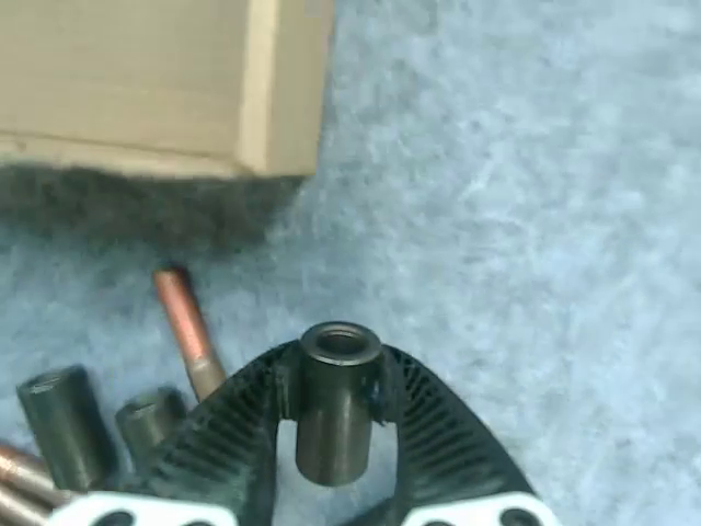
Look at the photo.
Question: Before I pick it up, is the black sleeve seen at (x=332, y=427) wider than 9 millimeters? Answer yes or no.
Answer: yes

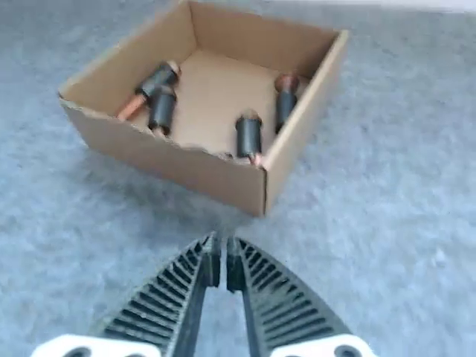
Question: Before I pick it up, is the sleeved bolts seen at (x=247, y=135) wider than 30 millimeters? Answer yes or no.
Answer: no

